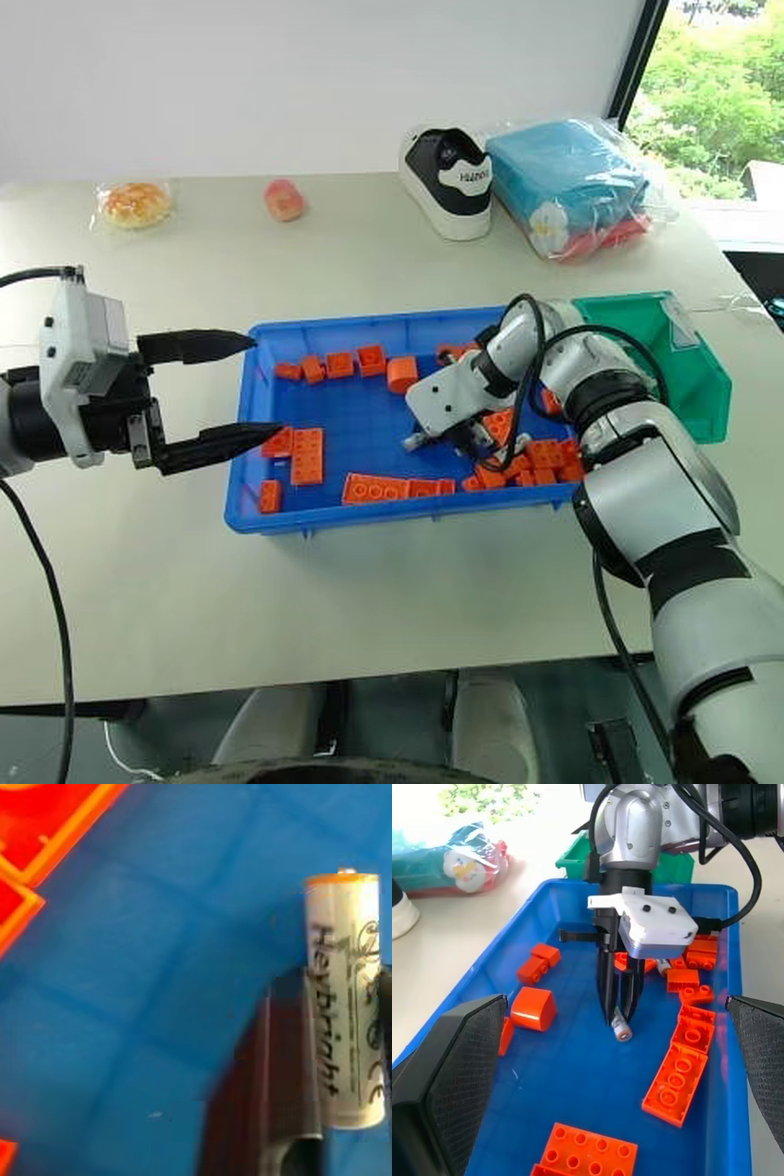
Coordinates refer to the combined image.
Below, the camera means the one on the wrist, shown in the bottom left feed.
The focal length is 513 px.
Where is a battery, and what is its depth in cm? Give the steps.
Position in the image: (347, 997)
Edge pixels: (340, 871), (349, 1128)
Apparent span = √((349 - 340)² + (1128 - 871)²) = 257 px
True span ≈ 5.0 cm
Depth = focal length × true span / apparent span = 513 × 5.0 / 257 = 10.0 cm
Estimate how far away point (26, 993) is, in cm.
9.9
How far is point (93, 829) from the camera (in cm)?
10.1
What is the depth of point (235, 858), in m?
0.109
